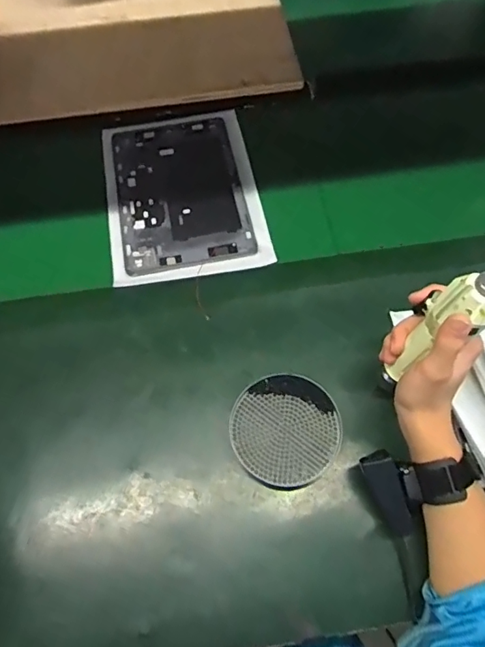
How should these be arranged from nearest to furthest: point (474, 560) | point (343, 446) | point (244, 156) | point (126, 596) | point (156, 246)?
point (474, 560)
point (126, 596)
point (343, 446)
point (156, 246)
point (244, 156)

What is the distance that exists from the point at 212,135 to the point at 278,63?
0.165m

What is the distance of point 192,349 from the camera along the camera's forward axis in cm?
54.8

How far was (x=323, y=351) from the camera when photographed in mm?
535

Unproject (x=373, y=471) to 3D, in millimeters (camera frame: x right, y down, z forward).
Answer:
(122, 138, 453)

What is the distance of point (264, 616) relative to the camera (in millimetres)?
443

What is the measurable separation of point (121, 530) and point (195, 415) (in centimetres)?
13.1

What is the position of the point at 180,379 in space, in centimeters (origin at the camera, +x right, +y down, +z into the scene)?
(-6.8, 6.1, 53.6)

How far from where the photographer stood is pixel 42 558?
46.7cm

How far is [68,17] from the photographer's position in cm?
81.0

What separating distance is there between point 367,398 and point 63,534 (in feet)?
1.113

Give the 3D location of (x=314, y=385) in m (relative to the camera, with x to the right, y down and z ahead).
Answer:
(0.077, 0.065, 0.518)

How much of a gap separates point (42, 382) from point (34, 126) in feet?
1.354

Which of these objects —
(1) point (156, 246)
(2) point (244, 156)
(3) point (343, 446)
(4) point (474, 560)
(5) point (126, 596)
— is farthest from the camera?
(2) point (244, 156)

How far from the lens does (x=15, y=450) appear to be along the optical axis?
517 mm

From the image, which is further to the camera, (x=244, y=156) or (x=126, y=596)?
(x=244, y=156)

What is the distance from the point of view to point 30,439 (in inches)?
20.57

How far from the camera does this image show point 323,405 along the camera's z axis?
513 millimetres

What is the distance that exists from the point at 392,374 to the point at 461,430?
3.92 inches

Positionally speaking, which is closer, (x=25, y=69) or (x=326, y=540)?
(x=326, y=540)

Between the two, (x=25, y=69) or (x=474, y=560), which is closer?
(x=474, y=560)

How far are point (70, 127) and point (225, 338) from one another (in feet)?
1.393

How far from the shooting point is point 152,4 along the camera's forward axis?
0.826 meters
